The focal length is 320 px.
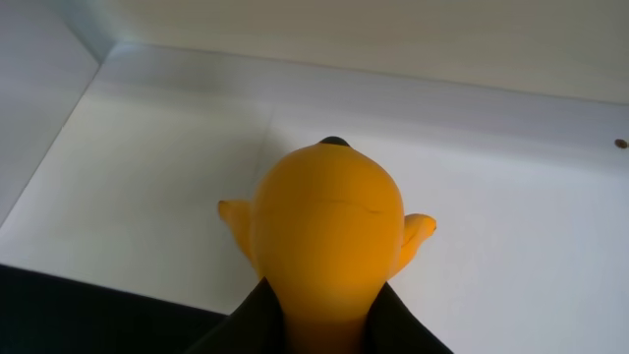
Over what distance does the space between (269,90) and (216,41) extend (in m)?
0.062

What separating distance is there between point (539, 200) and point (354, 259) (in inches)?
7.38

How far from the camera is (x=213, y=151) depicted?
0.755 ft

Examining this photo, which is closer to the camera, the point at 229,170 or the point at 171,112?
the point at 229,170

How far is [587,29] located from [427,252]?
6.41 inches

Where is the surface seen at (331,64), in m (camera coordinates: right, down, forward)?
(0.019, -0.091, 0.255)

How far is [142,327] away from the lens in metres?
0.182

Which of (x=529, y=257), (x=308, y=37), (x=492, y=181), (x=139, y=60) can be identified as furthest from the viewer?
(x=139, y=60)

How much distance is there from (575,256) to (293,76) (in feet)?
0.732

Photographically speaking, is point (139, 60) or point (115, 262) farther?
point (139, 60)

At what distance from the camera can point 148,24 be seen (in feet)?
0.845

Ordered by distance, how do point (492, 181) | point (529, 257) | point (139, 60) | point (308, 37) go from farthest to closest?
point (139, 60) > point (308, 37) > point (492, 181) > point (529, 257)

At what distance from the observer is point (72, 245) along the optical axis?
20.5cm

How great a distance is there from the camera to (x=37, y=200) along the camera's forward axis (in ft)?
0.724

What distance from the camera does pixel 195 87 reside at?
0.257 m

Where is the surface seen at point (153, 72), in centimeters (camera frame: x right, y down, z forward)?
(-12.9, -8.9, 26.6)

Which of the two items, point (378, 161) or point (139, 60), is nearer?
point (378, 161)

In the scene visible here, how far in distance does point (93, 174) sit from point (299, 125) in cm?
15.2

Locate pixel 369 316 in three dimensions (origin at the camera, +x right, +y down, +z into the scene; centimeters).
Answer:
(1.4, 3.0, 7.0)

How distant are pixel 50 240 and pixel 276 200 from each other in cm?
20.6

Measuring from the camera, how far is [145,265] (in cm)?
19.7

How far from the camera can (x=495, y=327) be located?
17.1cm

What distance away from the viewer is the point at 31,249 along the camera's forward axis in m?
0.205
